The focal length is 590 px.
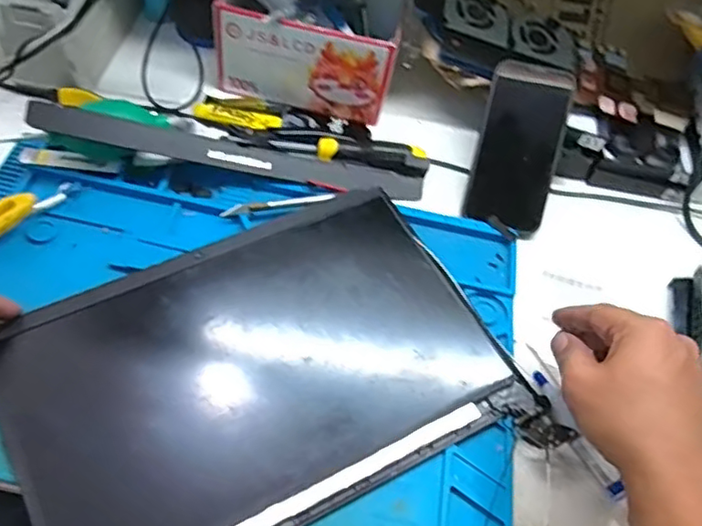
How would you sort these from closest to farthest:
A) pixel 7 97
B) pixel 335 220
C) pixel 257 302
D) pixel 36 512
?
pixel 36 512, pixel 257 302, pixel 335 220, pixel 7 97

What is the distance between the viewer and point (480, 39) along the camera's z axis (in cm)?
59.8

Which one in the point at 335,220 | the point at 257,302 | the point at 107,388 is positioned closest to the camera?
the point at 107,388

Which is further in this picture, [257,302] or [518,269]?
[518,269]

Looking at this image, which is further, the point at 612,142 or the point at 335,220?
the point at 612,142

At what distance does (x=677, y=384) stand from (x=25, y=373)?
42.9 cm

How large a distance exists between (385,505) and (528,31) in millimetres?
483

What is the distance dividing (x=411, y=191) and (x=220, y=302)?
22.3 cm

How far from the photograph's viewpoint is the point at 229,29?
1.902 ft

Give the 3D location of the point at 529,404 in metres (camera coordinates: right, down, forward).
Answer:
(0.134, 0.108, 0.450)

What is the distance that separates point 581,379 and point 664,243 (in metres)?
0.290

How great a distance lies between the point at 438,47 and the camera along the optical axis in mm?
599

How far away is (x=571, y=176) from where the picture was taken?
2.073 feet

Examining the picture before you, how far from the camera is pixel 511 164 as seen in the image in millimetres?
570

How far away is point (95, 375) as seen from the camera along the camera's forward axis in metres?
0.419

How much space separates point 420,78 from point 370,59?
0.393 ft

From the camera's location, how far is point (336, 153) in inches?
23.22

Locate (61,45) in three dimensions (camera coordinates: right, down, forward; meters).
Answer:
(-0.268, -0.199, 0.550)

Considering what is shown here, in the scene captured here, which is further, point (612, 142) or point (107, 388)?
point (612, 142)

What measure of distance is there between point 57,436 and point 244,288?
178 mm

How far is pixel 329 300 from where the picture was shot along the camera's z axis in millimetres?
482

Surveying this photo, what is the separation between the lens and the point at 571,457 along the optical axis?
1.454 feet

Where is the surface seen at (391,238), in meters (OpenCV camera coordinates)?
(0.033, -0.019, 0.522)
